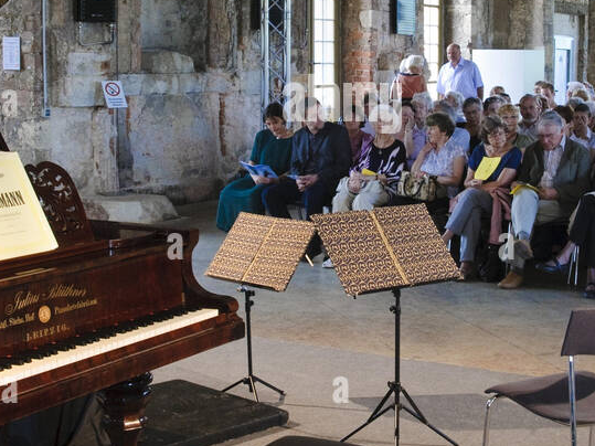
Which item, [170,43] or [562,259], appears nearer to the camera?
[562,259]

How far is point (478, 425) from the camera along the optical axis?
492 cm

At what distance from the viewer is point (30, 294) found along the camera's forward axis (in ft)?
10.6

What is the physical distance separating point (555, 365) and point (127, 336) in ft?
9.79

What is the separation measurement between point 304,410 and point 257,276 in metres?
0.80

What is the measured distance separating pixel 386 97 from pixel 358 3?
121 centimetres

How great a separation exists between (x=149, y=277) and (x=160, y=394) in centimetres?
172

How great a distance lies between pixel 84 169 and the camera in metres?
9.78

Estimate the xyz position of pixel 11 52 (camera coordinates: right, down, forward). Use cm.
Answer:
(-227, -136, 933)

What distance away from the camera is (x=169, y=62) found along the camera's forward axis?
10970 millimetres

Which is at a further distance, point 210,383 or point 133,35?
point 133,35

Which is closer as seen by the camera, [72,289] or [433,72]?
[72,289]

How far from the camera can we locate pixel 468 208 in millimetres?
7949

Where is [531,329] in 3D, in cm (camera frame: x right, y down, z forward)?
(133, 60, 663)

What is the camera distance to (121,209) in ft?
32.0

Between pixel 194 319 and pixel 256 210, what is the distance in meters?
5.25

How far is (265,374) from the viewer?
5702mm

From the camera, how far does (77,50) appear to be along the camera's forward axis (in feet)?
31.4

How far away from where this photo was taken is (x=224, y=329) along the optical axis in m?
3.80

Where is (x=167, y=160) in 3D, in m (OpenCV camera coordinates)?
(-1.22, -0.59, 11.06)

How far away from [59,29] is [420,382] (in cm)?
514

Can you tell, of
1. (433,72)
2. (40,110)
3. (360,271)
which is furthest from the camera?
(433,72)

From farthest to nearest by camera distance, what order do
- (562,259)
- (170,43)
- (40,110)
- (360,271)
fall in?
(170,43), (40,110), (562,259), (360,271)
